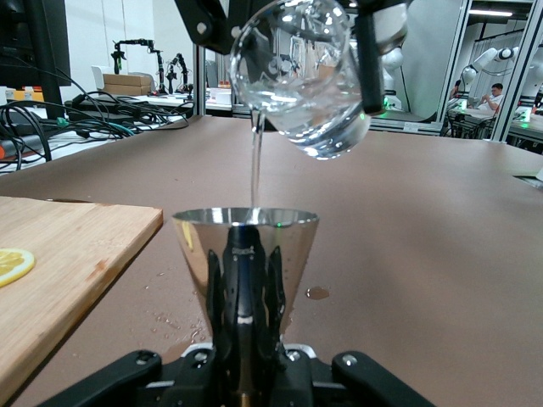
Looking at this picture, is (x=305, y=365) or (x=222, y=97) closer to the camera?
(x=305, y=365)

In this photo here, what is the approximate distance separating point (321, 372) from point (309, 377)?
12 mm

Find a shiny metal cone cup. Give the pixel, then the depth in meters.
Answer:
(246, 246), 0.096 meters

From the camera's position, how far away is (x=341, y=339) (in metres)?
0.23

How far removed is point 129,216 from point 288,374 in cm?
29.4

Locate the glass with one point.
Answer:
(301,76)

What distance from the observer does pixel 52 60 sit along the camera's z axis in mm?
836

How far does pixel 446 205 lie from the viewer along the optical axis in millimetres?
508

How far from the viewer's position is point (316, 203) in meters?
0.48

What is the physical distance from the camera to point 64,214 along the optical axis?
341 mm

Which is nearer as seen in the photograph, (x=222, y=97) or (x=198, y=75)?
(x=198, y=75)

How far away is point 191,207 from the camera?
42.6 centimetres

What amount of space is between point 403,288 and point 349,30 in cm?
21.2

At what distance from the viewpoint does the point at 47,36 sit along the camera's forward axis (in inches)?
32.21

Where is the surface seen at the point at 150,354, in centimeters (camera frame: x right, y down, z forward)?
(-4.7, 5.5, 12.3)

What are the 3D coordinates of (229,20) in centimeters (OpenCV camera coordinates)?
(-3.4, -14.1, 24.7)

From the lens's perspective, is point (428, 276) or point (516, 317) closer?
point (516, 317)

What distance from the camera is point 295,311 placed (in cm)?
25.0

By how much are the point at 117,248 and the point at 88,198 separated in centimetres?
18.6
